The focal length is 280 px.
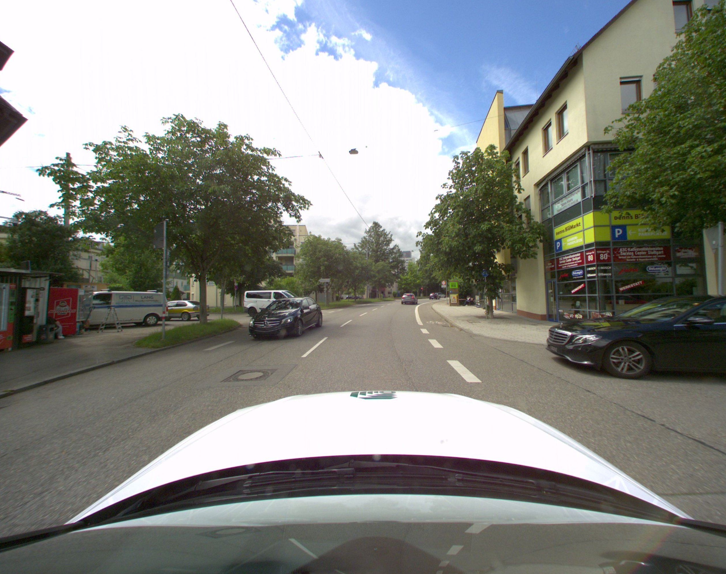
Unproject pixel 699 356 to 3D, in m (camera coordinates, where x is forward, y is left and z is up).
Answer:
(4.59, -5.70, -1.17)

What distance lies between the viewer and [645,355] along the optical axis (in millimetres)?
4700

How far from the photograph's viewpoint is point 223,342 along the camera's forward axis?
10.2 meters

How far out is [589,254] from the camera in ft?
38.4

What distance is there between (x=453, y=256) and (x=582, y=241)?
6.06 m

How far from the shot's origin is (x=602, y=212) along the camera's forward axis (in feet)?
30.5

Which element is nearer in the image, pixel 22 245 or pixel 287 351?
pixel 287 351

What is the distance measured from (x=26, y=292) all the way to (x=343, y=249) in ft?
87.9

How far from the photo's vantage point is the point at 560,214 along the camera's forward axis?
13.7 meters

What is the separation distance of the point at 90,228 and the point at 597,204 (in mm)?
19147

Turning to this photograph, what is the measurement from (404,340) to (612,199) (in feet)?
26.7

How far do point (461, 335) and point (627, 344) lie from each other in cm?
572

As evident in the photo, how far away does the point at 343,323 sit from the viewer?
14.5m

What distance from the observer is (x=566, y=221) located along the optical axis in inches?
523

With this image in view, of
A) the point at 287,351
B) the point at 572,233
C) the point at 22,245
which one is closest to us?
the point at 287,351

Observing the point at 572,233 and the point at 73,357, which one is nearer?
the point at 73,357

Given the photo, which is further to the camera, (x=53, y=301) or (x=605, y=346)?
(x=53, y=301)

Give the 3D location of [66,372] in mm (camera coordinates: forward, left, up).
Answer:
(6440, 6656, -1900)

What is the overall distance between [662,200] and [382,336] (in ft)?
31.0

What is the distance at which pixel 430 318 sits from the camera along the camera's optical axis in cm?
1815

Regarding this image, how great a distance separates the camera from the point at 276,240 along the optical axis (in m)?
14.3

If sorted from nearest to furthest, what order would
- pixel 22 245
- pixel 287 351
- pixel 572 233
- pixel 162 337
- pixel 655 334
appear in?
pixel 655 334 → pixel 287 351 → pixel 162 337 → pixel 572 233 → pixel 22 245

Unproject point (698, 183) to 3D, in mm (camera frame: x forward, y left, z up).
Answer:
(6698, -8305, 2520)
